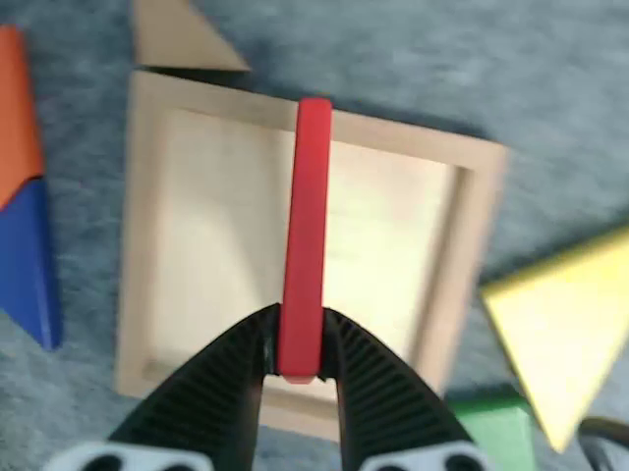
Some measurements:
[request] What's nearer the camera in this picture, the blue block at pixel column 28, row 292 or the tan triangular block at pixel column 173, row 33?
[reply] The tan triangular block
